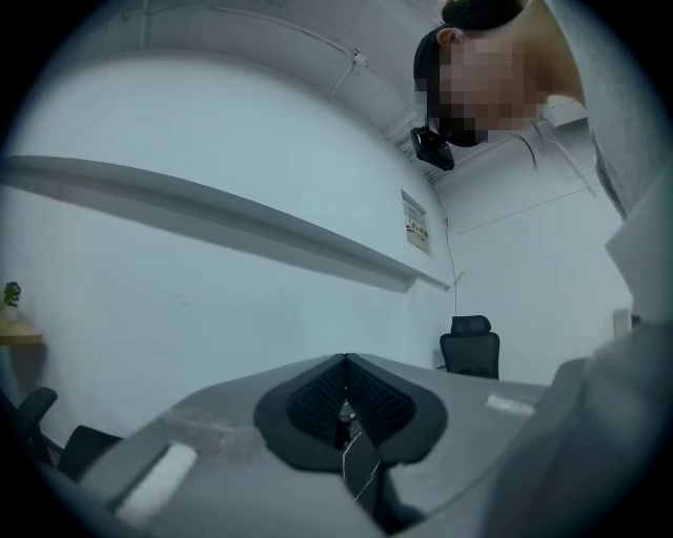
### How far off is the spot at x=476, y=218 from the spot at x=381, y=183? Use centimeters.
It comes to 121.8 centimeters.

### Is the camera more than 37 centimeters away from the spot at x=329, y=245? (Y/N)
Y

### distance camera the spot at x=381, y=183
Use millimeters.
Somewhere near 1063 millimeters.

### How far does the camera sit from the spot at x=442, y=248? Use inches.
The camera is 58.3 inches from the spot at x=442, y=248.

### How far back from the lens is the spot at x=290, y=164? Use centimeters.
Its depth is about 65.3 centimeters.

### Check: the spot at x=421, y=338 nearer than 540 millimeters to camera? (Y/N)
N

